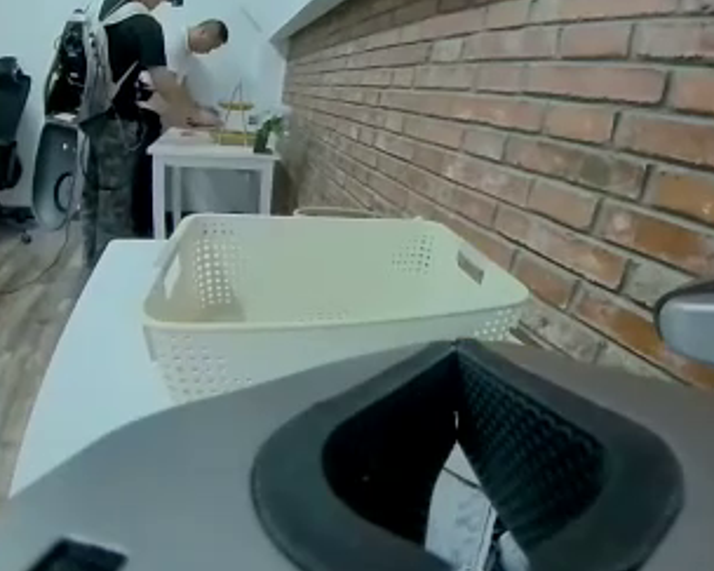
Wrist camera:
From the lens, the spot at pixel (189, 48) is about 204 centimeters away.
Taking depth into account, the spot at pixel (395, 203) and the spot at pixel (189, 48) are 219 centimeters apart.
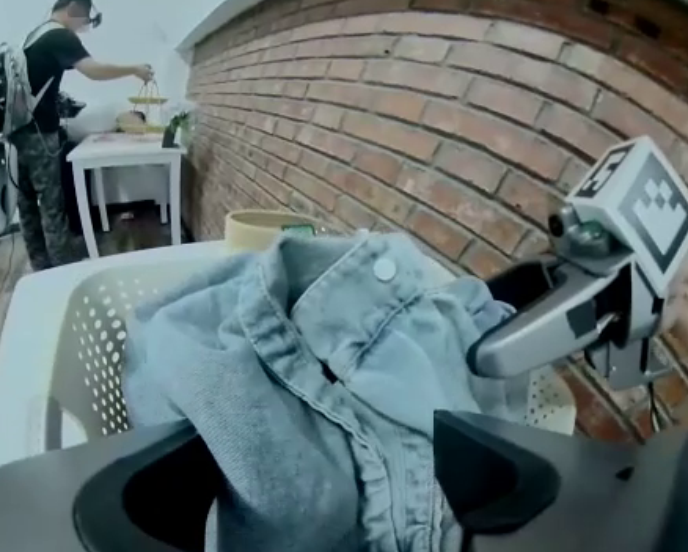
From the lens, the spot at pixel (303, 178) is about 62 centimeters away.
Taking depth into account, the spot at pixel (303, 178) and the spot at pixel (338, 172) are 13 centimeters apart.
